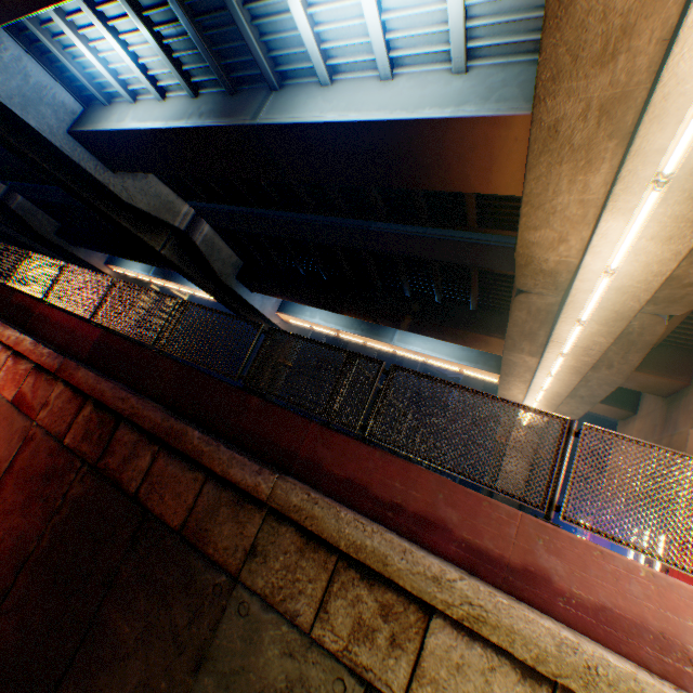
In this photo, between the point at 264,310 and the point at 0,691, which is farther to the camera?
the point at 264,310

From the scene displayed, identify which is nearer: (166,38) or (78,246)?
(166,38)

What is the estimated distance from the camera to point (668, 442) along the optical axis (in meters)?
13.4

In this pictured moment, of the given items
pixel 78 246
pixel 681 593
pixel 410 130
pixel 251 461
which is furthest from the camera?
pixel 78 246

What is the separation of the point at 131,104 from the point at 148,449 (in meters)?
13.8

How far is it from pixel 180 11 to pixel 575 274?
11759mm

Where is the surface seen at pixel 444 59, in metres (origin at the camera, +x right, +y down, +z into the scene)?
(2.19, -6.42, 7.73)

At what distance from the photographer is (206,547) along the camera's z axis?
5.02 metres

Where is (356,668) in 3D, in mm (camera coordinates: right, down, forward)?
(115, 3601, 3873)

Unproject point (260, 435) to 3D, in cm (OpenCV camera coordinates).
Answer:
(-140, 145, 562)

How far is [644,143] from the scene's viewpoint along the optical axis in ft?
15.9

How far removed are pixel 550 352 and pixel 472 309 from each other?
5667 millimetres

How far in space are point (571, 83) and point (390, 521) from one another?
6.72 meters

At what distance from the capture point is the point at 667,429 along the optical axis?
1385 centimetres

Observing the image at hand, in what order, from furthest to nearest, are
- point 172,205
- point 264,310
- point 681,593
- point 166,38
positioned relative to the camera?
point 264,310 → point 172,205 → point 166,38 → point 681,593

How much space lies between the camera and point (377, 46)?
7.68 metres

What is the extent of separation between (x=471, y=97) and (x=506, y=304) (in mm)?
10868

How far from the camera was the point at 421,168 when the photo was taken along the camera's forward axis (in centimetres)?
873

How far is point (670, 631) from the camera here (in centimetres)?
330

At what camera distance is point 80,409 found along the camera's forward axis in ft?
23.1

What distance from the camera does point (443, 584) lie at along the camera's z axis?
3.75 meters

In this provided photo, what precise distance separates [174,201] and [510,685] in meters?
22.1

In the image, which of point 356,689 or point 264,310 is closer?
point 356,689
